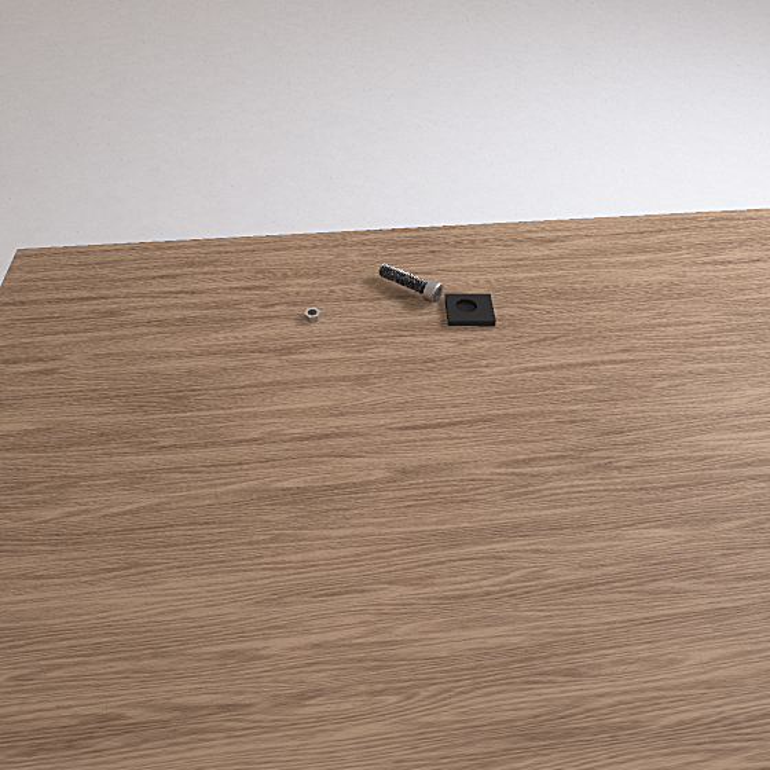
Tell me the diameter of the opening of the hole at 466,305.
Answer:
About 0.029 m.
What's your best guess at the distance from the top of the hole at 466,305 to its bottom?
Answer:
About 0.008 m.
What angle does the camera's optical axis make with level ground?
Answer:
About 47°.
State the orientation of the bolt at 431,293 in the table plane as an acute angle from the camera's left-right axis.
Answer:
About 34°.
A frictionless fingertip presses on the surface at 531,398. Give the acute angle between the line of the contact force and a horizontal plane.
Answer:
About 90°.
